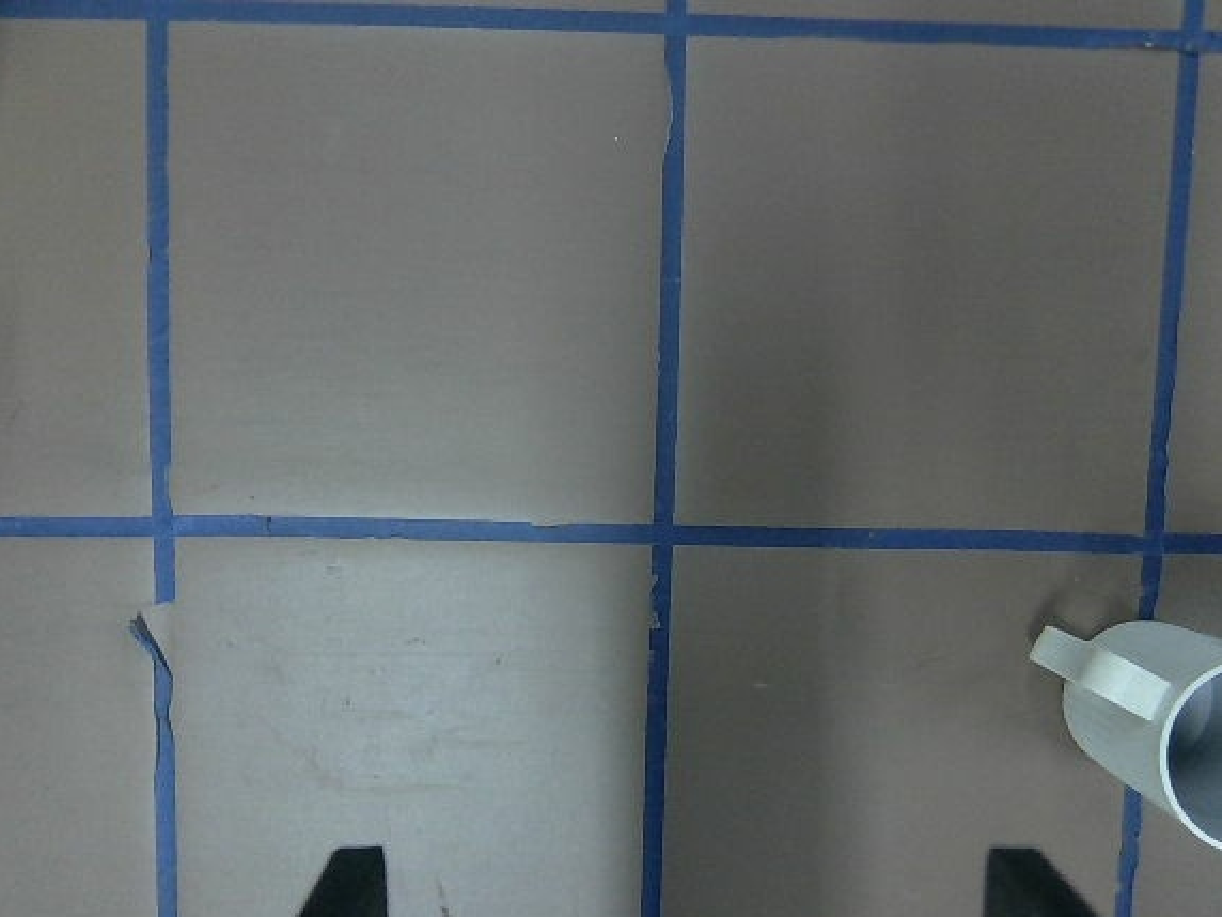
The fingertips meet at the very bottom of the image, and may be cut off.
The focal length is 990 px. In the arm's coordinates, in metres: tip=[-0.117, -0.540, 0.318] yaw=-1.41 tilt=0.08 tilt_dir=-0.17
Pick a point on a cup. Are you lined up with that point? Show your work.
Cup: at (1173, 706)
Where the gripper would land: (616, 607)
Offset right in the image ≈ 0.219 m
Offset up in the image ≈ -0.032 m
Image right, in the arm's axes = (cos(yaw), sin(yaw)) = (cos(-1.41), sin(-1.41)) = (0.160, -0.987)
Image up, in the arm's axes = (-sin(yaw), cos(yaw)) = (0.987, 0.160)
Move = offset right * image right + offset up * image up = 0.219 * (0.160, -0.987) + (-0.032) * (0.987, 0.160) = (0.003, -0.221) m
Target = tip + move = (-0.117, -0.540) + (0.003, -0.221) = (-0.114, -0.761) m
Distance to move = sqrt(0.003^2 + (-0.221)^2) = 0.221 m
Lined up (within 0.02 m)? 0.221 >= 0.02, so no
